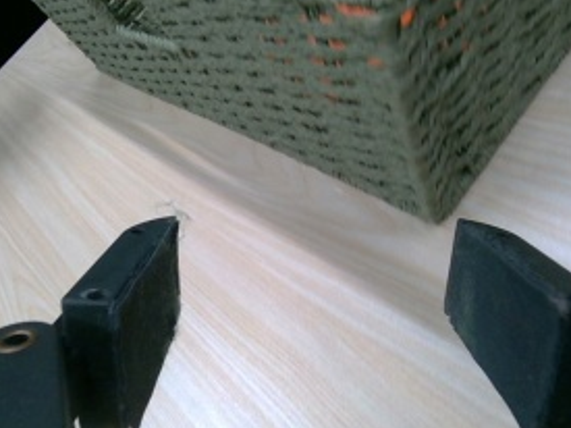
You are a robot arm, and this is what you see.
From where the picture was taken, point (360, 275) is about two hundred fifteen millimetres away.
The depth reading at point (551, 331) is seventy millimetres.
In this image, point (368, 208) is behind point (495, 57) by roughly fifty-three millimetres.
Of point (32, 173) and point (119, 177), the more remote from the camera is point (32, 173).
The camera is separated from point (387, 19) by one hundred twenty-nine millimetres.
